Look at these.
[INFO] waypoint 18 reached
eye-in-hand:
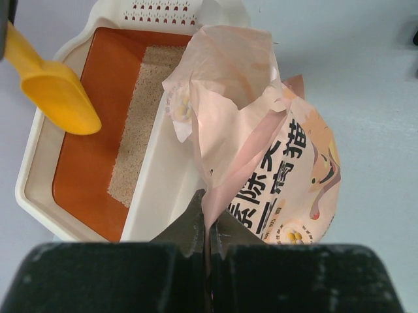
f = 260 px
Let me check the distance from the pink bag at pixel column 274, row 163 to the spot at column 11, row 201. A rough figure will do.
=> 0.57 m
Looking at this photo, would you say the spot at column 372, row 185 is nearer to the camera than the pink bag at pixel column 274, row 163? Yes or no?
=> no
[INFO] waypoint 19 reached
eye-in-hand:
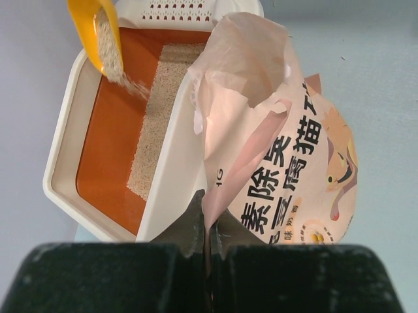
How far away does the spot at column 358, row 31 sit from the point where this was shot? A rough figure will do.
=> 0.34 m
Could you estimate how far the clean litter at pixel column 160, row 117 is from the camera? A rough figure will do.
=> 0.50 m
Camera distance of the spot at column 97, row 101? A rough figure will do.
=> 0.45 m
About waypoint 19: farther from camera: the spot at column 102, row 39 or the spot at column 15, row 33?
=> the spot at column 15, row 33
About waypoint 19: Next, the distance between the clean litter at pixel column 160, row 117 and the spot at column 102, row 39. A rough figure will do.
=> 0.18 m
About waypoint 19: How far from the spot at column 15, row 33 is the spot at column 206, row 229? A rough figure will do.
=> 0.54 m
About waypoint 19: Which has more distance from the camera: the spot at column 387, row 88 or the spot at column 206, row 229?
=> the spot at column 387, row 88
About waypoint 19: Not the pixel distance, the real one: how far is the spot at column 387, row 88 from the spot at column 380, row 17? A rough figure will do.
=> 0.10 m
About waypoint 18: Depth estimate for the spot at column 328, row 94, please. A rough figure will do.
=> 0.35 m
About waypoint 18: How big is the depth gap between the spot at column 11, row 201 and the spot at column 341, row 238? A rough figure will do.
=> 0.19 m
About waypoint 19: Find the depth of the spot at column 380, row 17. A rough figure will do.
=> 0.33 m
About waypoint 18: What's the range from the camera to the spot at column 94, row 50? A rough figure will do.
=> 0.42 m
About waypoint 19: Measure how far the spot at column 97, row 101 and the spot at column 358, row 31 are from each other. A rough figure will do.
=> 0.42 m
